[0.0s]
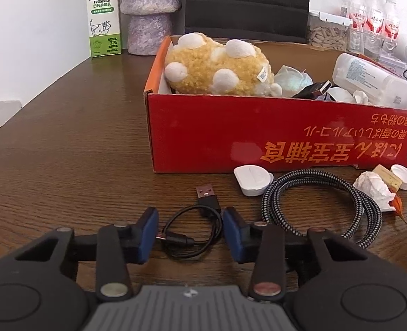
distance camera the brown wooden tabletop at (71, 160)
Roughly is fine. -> 224 millimeters
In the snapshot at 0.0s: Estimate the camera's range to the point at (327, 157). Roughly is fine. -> 209 millimeters
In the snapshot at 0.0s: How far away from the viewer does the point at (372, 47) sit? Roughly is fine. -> 448 millimeters
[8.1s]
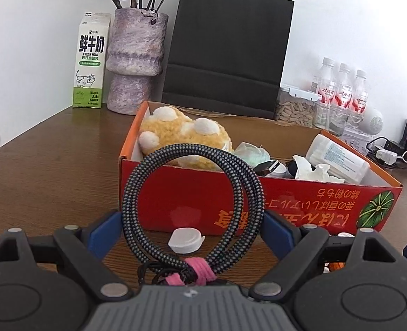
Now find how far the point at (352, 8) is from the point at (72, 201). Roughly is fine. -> 810 millimeters
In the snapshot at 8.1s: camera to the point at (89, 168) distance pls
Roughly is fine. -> 320 millimeters
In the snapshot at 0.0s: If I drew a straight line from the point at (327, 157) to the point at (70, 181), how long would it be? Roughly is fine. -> 220 millimeters
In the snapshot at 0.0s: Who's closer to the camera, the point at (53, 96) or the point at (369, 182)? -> the point at (369, 182)
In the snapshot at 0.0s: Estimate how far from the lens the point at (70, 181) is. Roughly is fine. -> 201 millimeters
